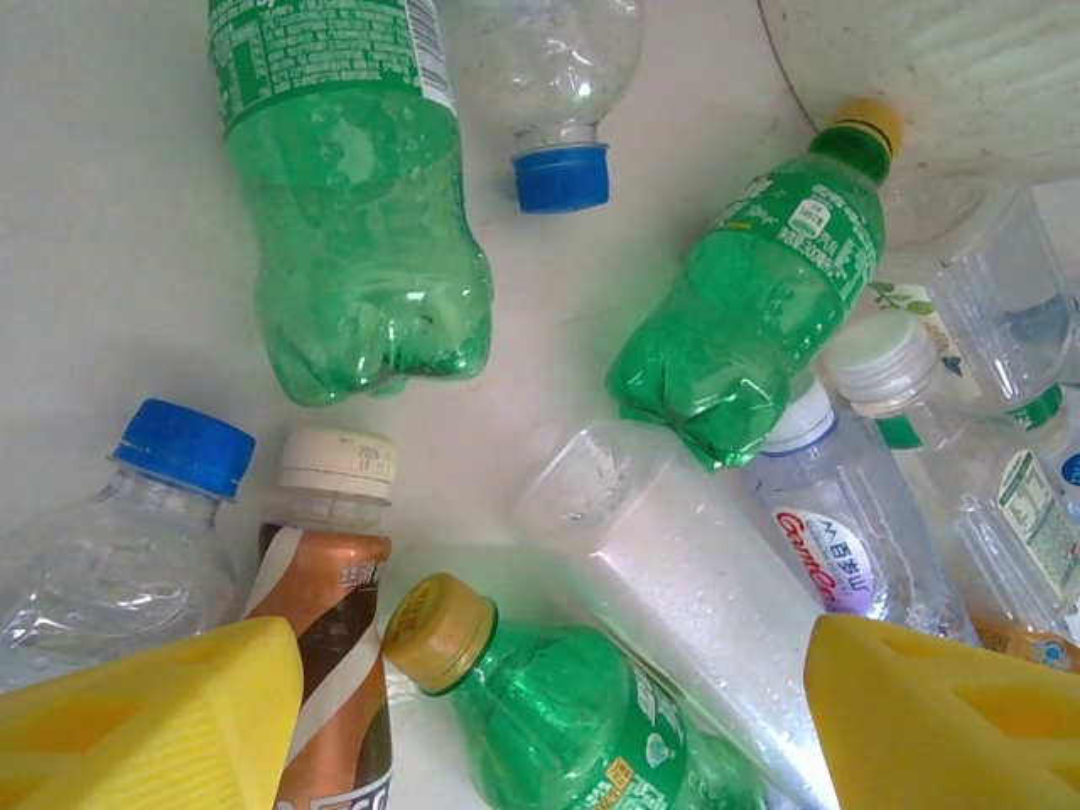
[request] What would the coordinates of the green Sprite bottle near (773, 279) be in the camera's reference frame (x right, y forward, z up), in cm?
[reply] (7.5, 21.5, 4.0)
